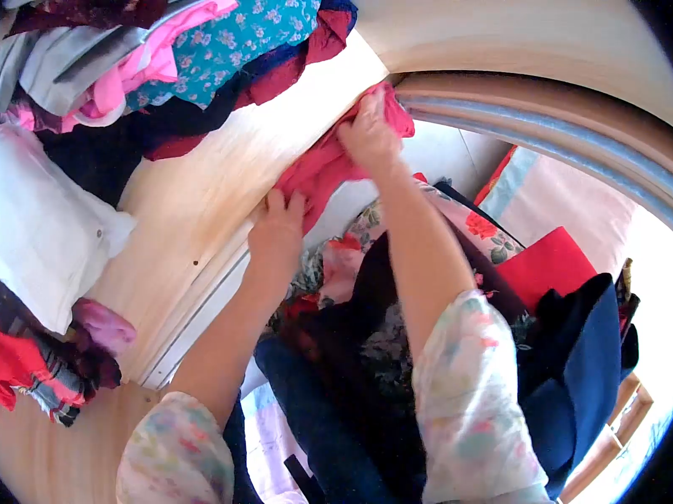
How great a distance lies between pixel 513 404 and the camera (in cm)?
13.0

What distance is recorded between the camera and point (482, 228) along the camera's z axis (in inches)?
17.11

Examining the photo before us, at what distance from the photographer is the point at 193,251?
1.128ft

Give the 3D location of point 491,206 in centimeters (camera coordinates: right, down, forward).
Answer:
(38.7, -10.9, 55.5)

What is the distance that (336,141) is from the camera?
0.338 m

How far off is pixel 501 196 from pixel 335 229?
1.406 feet

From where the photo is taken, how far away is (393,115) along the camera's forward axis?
0.362 m

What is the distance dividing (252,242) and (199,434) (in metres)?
0.230

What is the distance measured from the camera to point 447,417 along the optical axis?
0.137 metres

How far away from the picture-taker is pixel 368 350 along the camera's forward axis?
37.9 cm

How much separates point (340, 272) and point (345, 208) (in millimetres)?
150

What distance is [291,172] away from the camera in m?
0.339

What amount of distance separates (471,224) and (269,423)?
726mm

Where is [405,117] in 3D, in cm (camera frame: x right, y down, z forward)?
(11.9, -22.1, 37.7)

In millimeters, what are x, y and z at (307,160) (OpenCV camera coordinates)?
(-38, -126, 340)

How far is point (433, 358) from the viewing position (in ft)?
0.582
